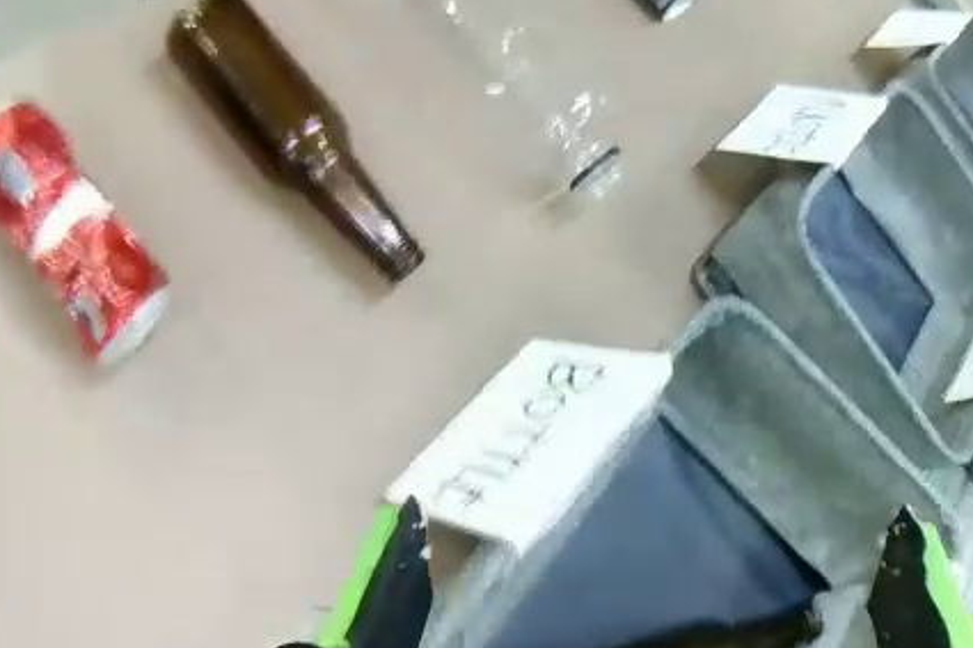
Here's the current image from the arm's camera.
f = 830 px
Edge to edge, how wide is the brown bottle near (223, 46) in cm? Say it as you would aloud.
=> Five centimetres.
Work out whether the red can near (35, 193) or the brown bottle near (223, 46) is the more distant one.
=> The brown bottle.
